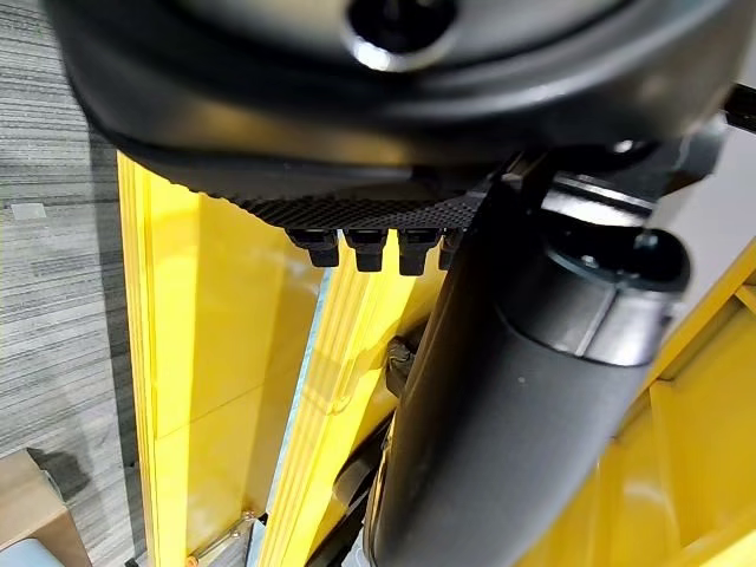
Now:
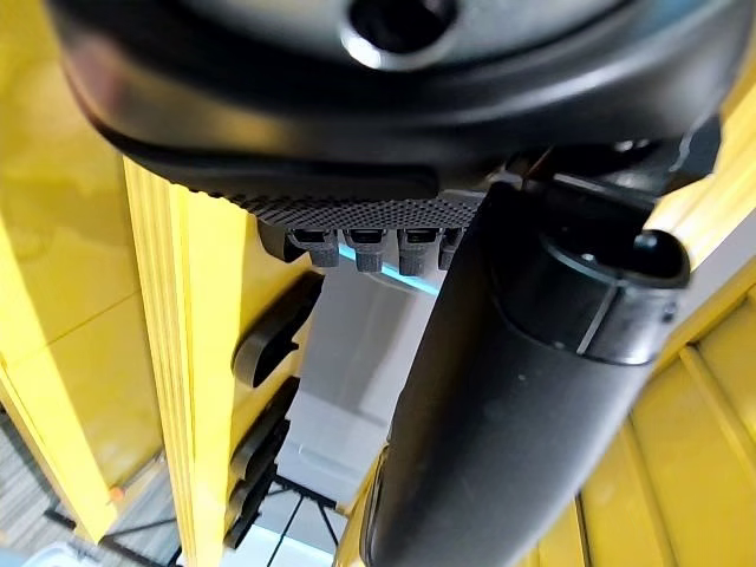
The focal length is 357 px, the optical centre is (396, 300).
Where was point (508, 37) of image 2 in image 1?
on the gripper
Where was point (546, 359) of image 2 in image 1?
on the gripper
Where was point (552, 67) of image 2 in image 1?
on the gripper
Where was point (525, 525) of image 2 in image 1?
on the gripper
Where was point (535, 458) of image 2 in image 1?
on the gripper
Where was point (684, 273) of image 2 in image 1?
on the gripper
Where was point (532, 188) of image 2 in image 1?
on the gripper
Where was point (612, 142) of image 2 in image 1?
on the gripper
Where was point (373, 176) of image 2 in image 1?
on the gripper
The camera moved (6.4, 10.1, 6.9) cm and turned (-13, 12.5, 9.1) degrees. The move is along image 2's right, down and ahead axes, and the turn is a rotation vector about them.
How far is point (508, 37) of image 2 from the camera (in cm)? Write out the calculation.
In image 1: it moves with the camera, so can't triangulate
Estimated depth ≈ 3.9 cm
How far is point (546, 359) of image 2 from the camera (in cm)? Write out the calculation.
In image 1: it moves with the camera, so can't triangulate
Estimated depth ≈ 5.2 cm
